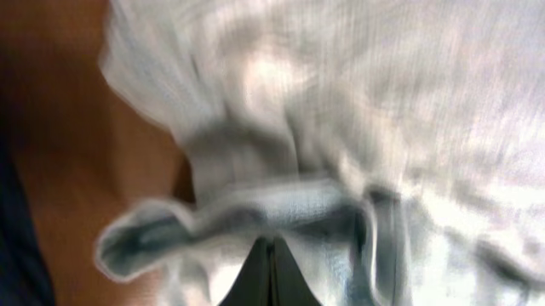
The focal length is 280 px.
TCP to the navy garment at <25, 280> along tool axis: 0.024 m.
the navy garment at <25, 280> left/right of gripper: Left.
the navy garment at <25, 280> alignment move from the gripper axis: Left 0.123 m; down 0.046 m.
